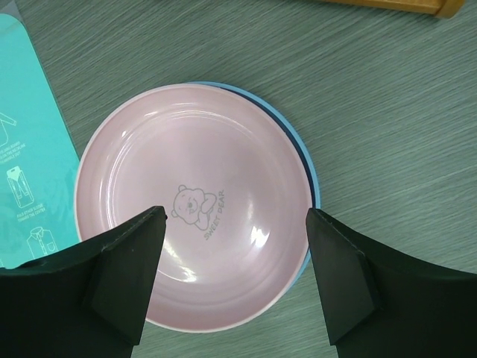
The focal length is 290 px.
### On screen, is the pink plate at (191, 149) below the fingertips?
no

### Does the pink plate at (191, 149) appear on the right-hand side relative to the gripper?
no

